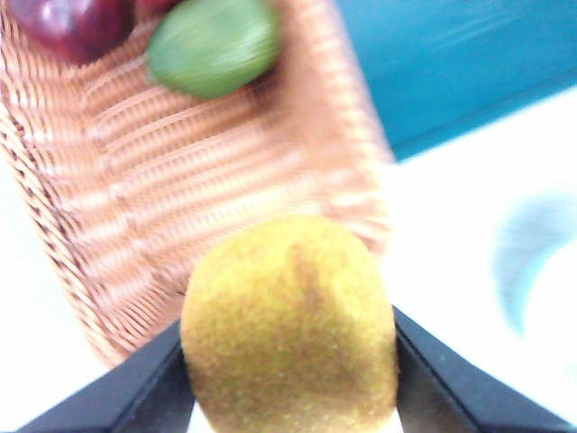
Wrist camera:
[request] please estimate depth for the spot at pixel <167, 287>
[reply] Roughly 28.6 cm from the viewpoint.
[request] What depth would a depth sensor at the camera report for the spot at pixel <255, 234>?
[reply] It's about 9.7 cm away.
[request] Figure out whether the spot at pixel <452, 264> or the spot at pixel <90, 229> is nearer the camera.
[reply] It looks like the spot at pixel <90, 229> is nearer.
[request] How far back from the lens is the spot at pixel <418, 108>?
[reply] 29.4 cm, roughly.
